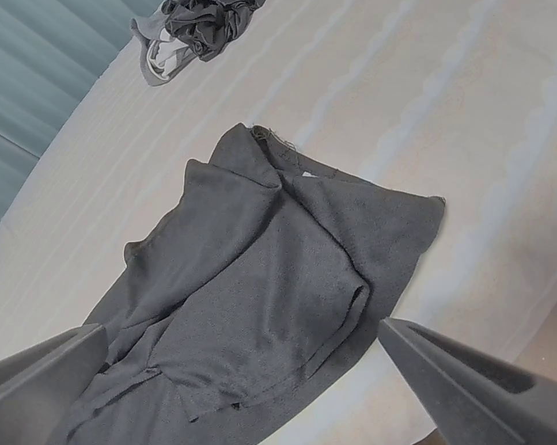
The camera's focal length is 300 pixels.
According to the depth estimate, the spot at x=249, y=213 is 22 centimeters from the camera.
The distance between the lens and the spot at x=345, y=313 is 16 centimeters.
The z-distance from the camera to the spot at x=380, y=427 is 14 centimeters.
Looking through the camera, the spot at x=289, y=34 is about 32 centimeters away.
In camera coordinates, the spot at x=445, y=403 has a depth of 7 centimeters.
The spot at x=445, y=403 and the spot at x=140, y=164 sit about 43 centimeters from each other.
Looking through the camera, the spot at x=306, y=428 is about 16 centimeters away.
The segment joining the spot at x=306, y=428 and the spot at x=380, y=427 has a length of 4 centimeters.
